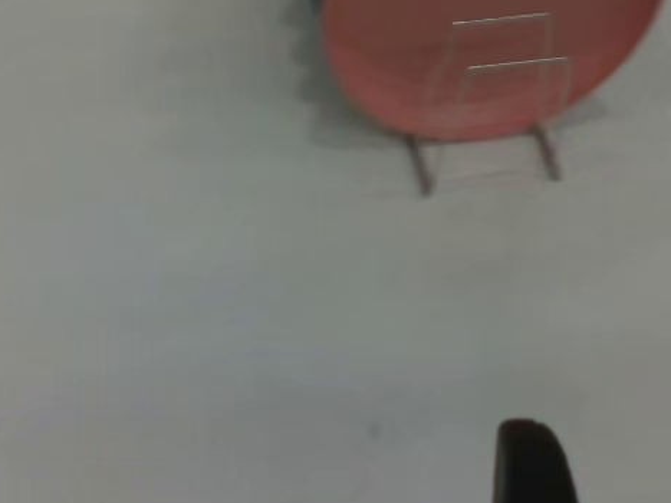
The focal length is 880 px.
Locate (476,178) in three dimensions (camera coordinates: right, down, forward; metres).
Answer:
(0.089, -0.046, 0.556)

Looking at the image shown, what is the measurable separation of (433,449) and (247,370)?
11.0cm

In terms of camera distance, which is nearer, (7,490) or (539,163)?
(7,490)

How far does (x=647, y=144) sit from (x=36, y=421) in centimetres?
40.5

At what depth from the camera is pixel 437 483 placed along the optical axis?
45.0cm

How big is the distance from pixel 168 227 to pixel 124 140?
76 millimetres

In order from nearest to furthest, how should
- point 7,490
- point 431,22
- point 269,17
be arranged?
point 7,490, point 431,22, point 269,17

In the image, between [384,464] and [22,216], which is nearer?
[384,464]

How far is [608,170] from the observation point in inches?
21.99

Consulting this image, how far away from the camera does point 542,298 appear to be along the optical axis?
50.8cm

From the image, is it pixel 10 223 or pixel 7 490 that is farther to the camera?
pixel 10 223

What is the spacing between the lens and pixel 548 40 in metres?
0.538

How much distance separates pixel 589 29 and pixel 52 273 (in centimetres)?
35.0

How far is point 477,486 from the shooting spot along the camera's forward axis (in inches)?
17.65

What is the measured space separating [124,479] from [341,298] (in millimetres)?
154

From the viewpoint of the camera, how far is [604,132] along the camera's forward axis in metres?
0.575

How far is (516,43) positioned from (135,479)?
1.098 feet

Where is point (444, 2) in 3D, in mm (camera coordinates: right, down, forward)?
(63, -143, 509)

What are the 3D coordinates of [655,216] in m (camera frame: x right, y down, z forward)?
(0.197, -0.022, 0.539)

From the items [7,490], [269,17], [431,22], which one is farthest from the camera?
[269,17]

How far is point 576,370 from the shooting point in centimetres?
48.3

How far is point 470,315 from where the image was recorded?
503 millimetres

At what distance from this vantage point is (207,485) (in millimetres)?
452
